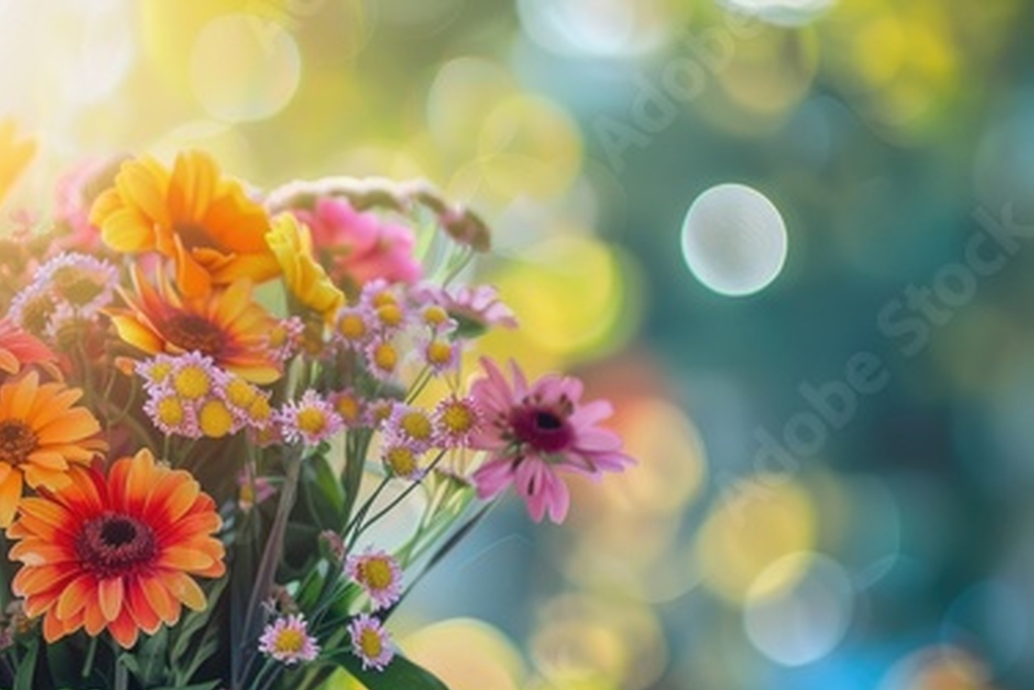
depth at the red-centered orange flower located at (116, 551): 824 millimeters
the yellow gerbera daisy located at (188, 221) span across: 69 millimeters
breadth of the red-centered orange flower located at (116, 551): 74 millimeters
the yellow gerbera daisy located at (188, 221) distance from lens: 895 millimeters
